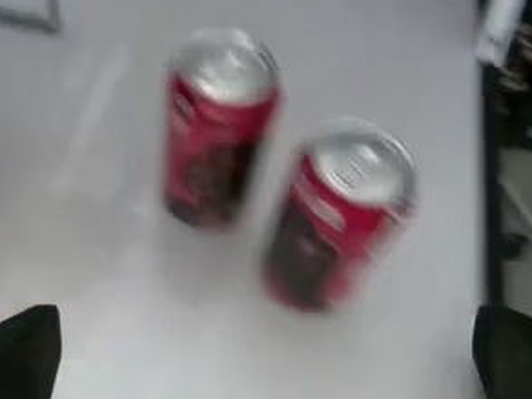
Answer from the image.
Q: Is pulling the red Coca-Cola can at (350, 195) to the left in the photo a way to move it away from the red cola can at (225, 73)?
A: no
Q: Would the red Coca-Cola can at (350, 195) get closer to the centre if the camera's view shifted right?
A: yes
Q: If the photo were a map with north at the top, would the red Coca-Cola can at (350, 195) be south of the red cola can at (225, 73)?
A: yes
